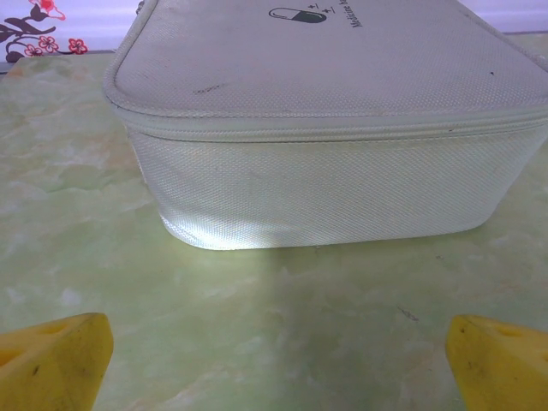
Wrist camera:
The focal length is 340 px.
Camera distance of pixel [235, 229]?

Pixel [235, 229] sits about 18.2 cm away.

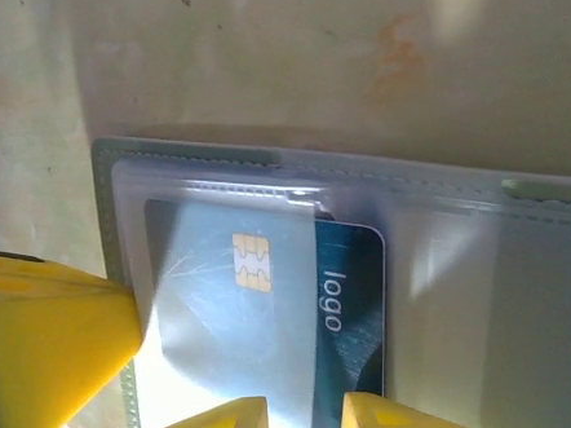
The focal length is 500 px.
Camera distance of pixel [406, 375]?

Pixel [406, 375] sits about 9.2 cm away.

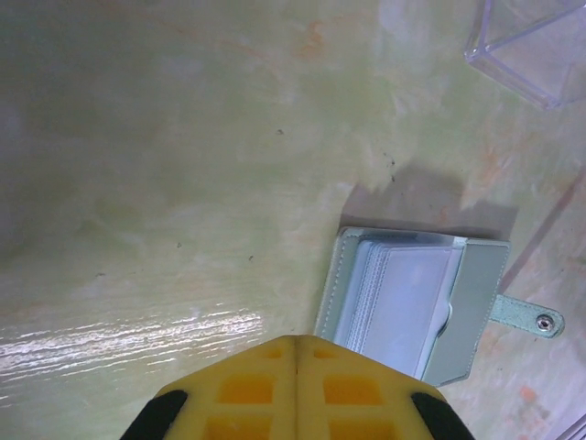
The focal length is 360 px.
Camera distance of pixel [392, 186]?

Pixel [392, 186] sits about 17.1 cm away.

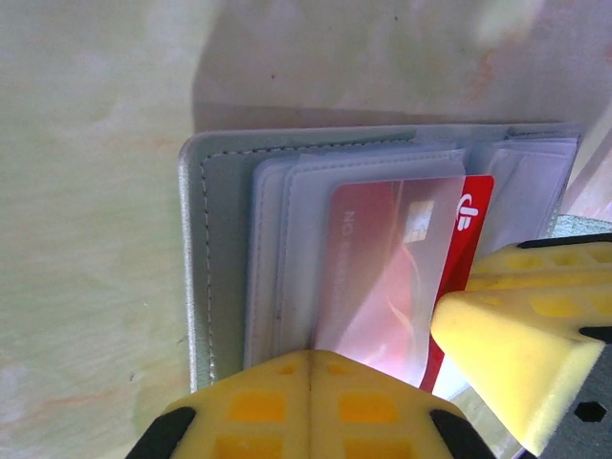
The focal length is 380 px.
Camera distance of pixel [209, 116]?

Pixel [209, 116] sits about 6.6 cm away.

